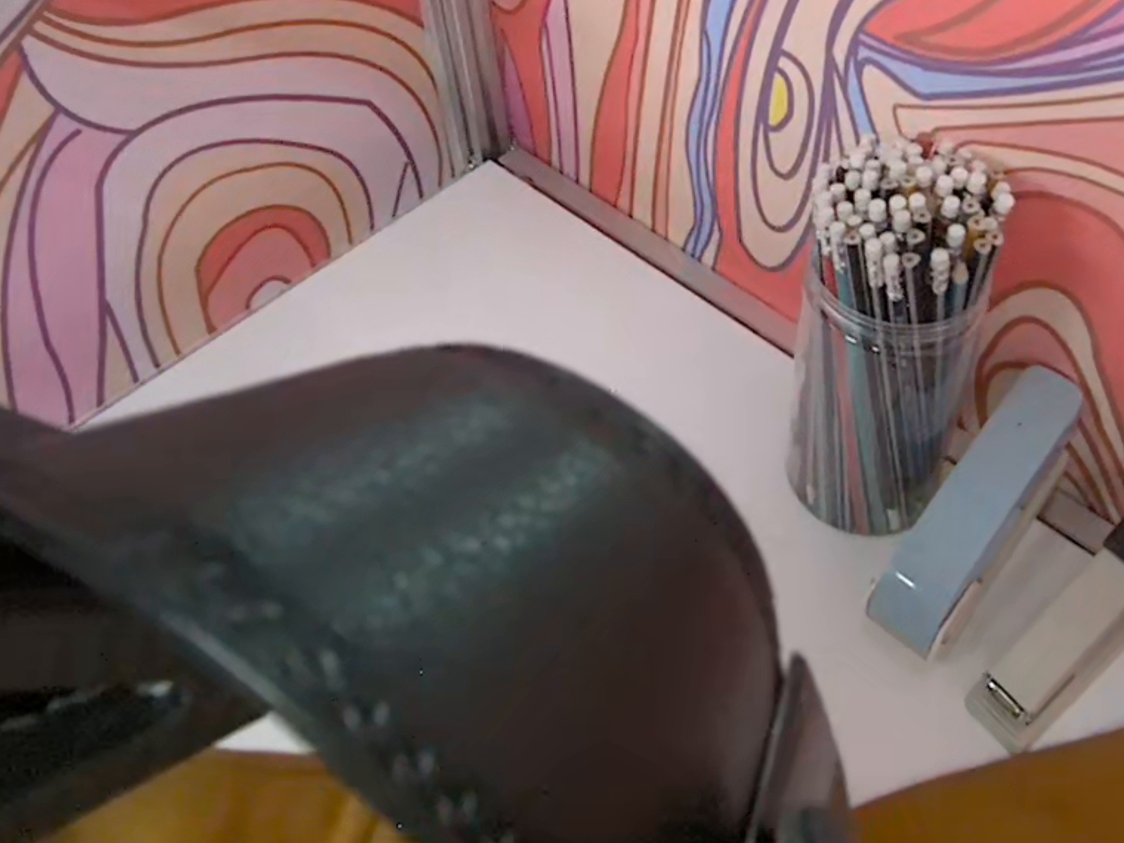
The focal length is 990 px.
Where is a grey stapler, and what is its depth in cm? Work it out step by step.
Position in the image: (982, 508)
Edge pixels: (896, 635), (1066, 381)
Size in the image = √((1066 − 896)² + (635 − 381)²) = 306 px
Physical size ≈ 15.1 cm
Distance from the camera = focal length × physical size / size in the image = 990 × 15.1 / 306 = 48.9 cm
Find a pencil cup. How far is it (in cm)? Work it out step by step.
Position in the image: (885, 371)
Edge pixels: (797, 392), (952, 427)
Size in the image = √((952 − 797)² + (427 − 392)²) = 159 px
Physical size ≈ 7.7 cm
Distance from the camera = focal length × physical size / size in the image = 990 × 7.7 / 159 = 47.9 cm
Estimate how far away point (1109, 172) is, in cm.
45.9
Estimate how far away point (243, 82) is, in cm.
62.2
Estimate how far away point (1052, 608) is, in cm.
46.2
